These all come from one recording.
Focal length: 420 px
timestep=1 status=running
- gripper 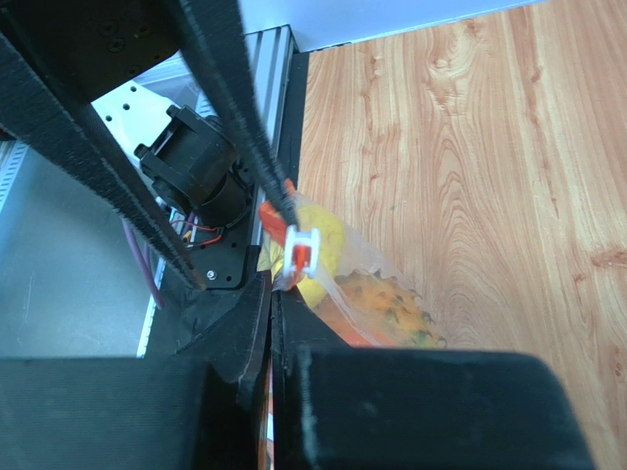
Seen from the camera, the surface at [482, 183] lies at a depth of 42.9 cm.
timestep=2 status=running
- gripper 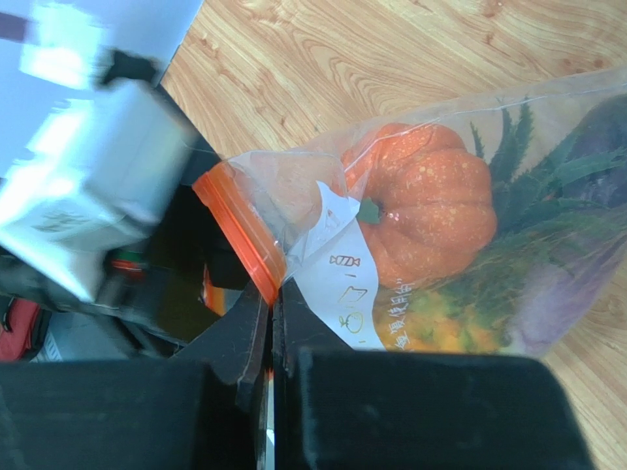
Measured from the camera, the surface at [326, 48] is 42.8 cm away.
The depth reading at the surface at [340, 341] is 8.8 cm.
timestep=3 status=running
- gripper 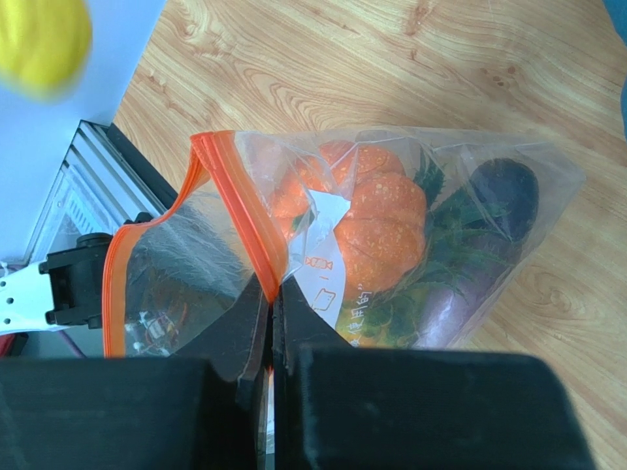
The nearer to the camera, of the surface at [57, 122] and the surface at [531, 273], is the surface at [531, 273].
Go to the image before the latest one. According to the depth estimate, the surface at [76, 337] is 68.5 cm from the camera.
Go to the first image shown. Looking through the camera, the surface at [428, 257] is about 41.2 cm away.
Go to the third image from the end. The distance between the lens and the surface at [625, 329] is 34.6 cm.
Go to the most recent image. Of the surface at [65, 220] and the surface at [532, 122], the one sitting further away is the surface at [65, 220].
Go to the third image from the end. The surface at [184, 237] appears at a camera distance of 48.9 cm.
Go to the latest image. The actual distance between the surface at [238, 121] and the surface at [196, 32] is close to 13.5 cm.
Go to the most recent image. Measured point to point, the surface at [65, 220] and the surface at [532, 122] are 62.7 cm apart.
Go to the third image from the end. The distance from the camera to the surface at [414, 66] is 52.0 cm.
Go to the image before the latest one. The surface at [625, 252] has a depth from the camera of 30.4 cm.
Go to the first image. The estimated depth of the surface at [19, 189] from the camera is 63.8 cm.
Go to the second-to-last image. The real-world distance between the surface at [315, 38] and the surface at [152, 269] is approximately 35.2 cm.
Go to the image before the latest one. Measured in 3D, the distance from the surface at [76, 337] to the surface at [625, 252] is 74.4 cm.
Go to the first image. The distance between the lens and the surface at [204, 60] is 10.4 cm.
